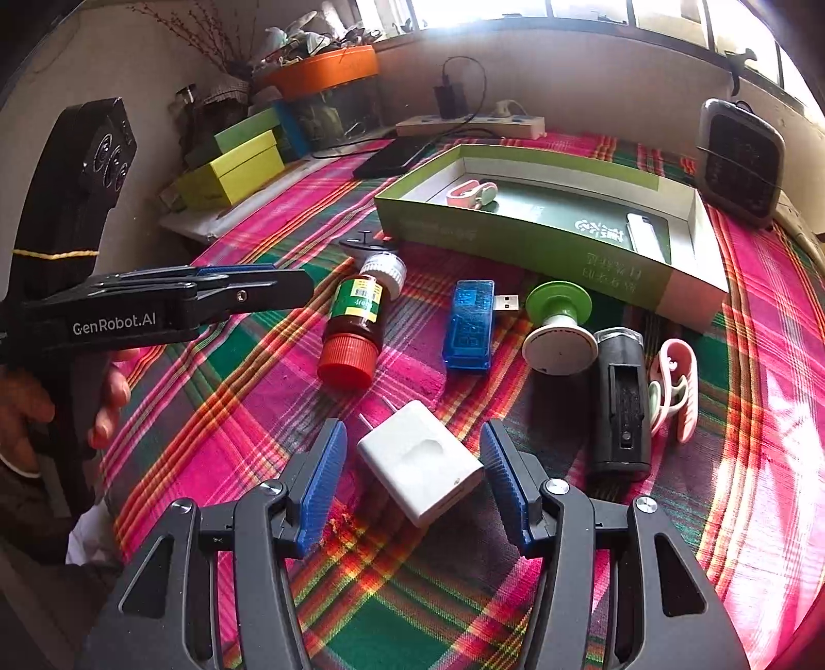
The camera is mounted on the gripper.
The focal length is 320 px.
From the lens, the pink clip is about 107 mm away.
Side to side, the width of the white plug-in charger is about 32 mm.
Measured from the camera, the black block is 102 mm away.
